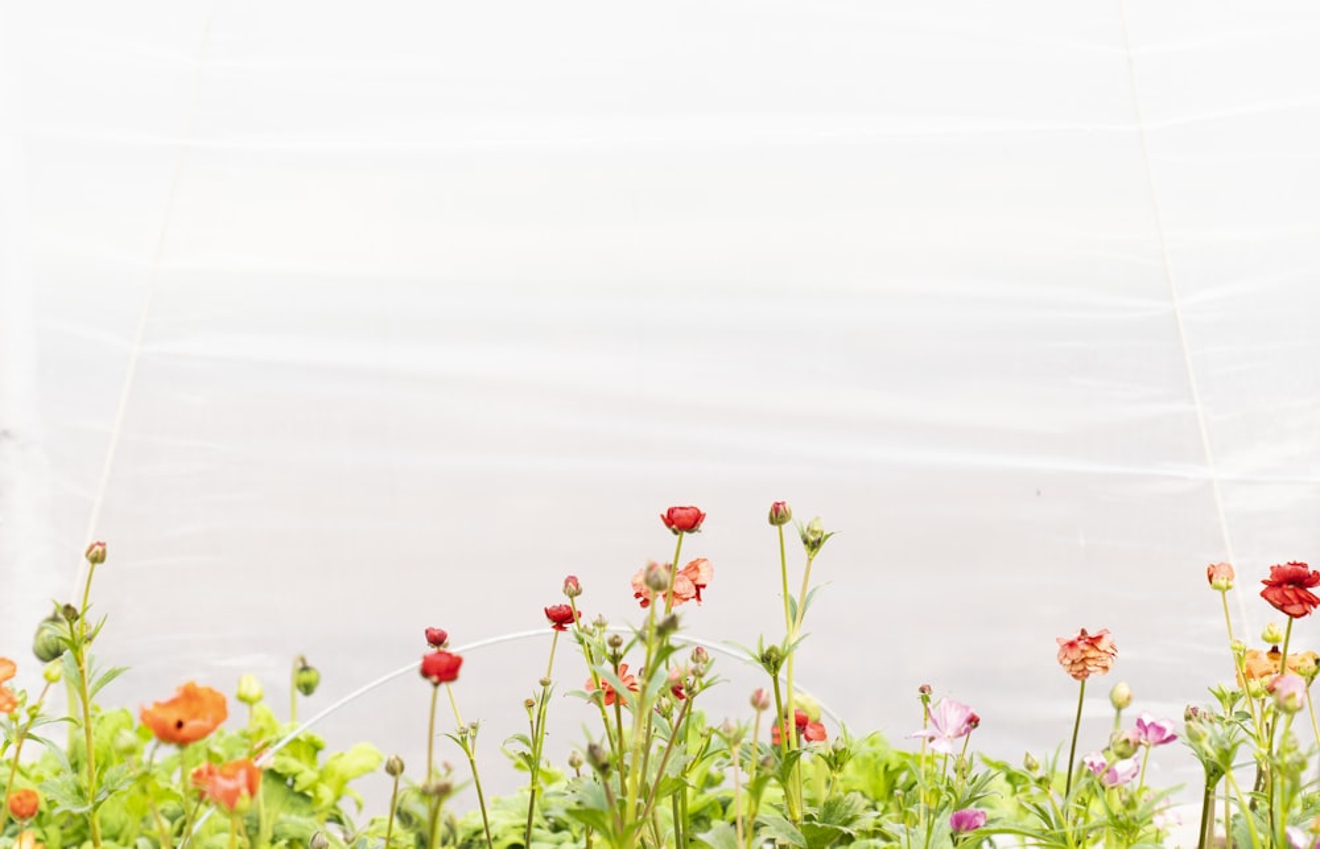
The pink flower near <681, 582> is at a depth of 1.9 m.
Relative to the camera, the green stem near <1075, 738> sits at a depth of 2.0 m.
